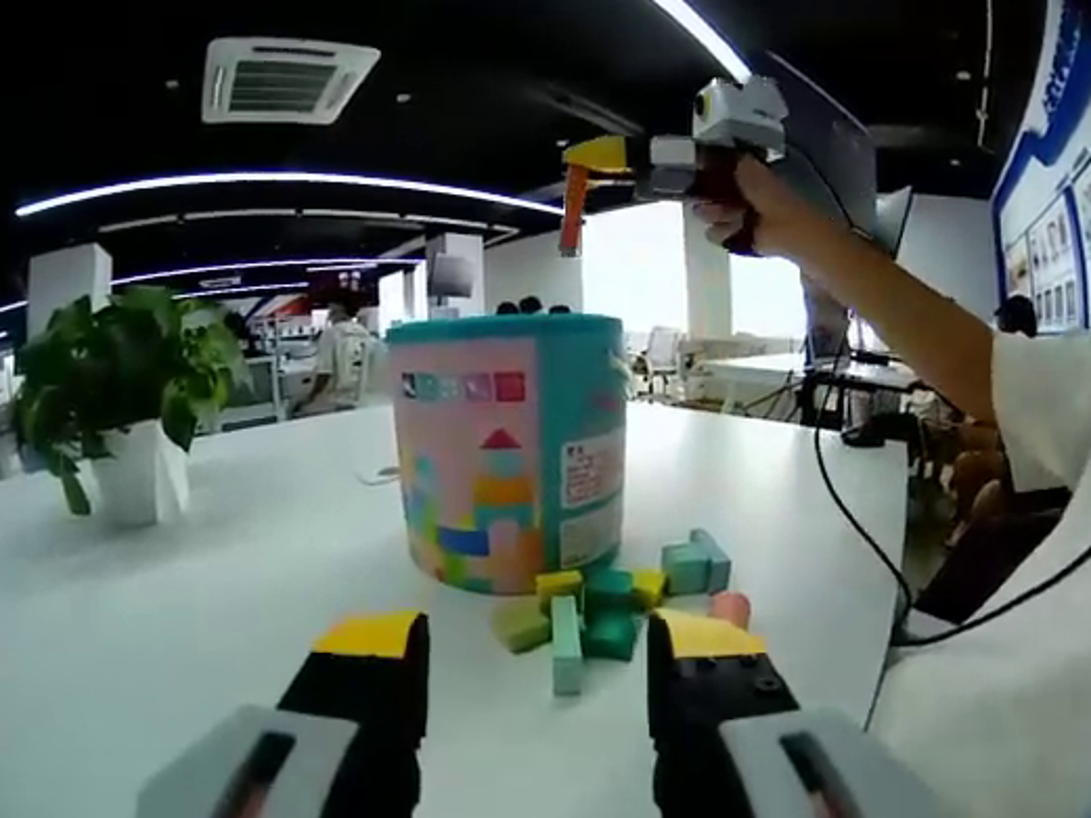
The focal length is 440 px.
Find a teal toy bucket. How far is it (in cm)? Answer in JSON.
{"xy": [507, 452], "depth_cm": 29.4}
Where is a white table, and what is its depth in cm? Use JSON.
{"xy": [206, 607], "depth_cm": 26.6}
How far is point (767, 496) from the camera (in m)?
0.47
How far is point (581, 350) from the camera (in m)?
0.29
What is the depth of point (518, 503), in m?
0.30
